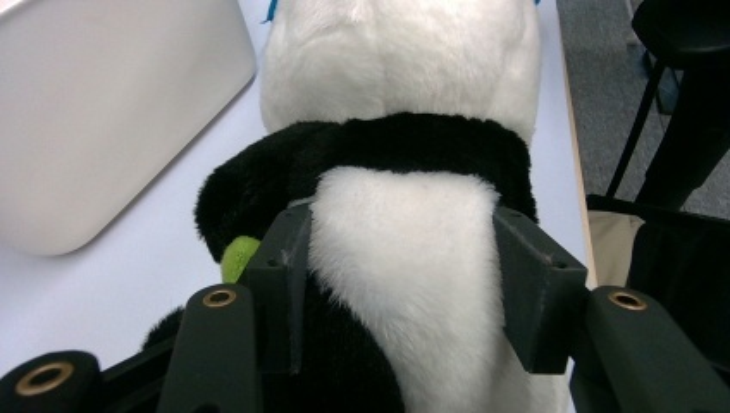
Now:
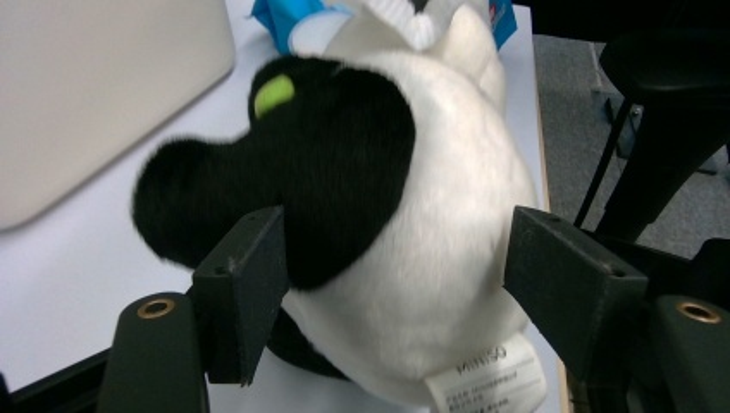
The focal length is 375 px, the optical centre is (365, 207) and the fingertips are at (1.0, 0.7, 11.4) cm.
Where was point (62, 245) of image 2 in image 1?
[119, 262]
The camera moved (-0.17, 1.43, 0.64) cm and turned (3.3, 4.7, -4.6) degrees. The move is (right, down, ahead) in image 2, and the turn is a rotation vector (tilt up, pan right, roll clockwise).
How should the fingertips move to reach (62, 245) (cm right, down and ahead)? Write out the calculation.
In image 1: (119, 262)
Lens distortion: small
With the camera's turn undone = (119, 262) rotated by (-3.3, -4.7, 4.6) degrees = (65, 266)
Shift in y = 266 - 245 = 21 px
Pixels from centre = 266 - 207 = 59 px
Depth = (focal length · move down - pixels from centre · move ahead) / shift = (375 · 1.43 - 59 · 0.64) / 21 = (536.25 - 37.76) / 21 = 498.49 / 21 = 23.7 cm
Right of the camera ≈ -19.3 cm
Down from the camera ≈ 2.4 cm
Offset = (right, down, depth) - fingertips = (-19.3, 2.4, 23.7) - (1.0, 0.7, 11.4) = (-20.3, 1.7, 12.3) cm
Between the fingers? no
